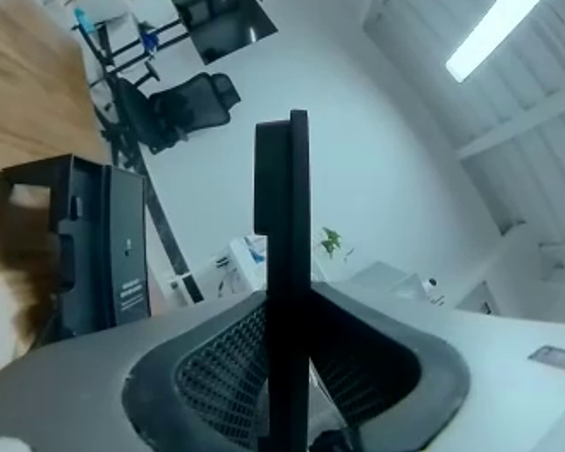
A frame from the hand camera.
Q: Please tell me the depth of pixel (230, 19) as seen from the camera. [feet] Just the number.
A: 5.3
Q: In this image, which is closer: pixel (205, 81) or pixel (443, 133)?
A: pixel (205, 81)
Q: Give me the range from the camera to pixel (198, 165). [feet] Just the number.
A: 6.5
